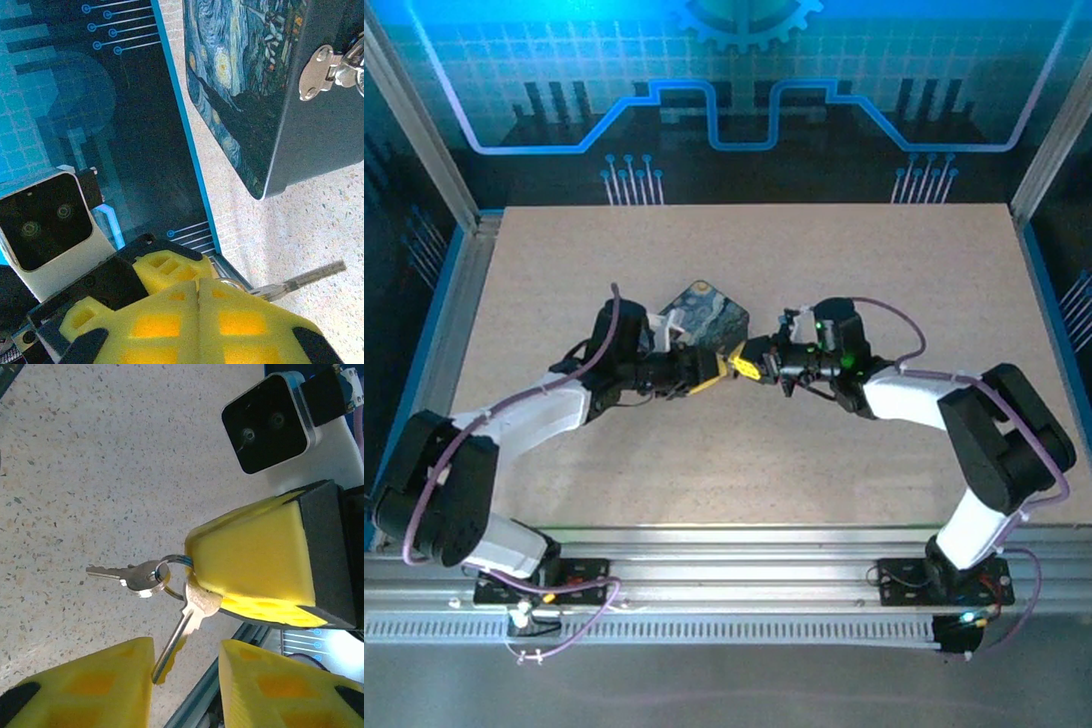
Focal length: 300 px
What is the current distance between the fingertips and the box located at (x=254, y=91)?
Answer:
9.7 centimetres in a straight line.
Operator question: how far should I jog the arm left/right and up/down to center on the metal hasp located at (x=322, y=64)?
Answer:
The move is 4.6 centimetres right and 6.4 centimetres up.
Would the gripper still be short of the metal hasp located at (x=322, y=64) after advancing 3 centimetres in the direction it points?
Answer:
yep
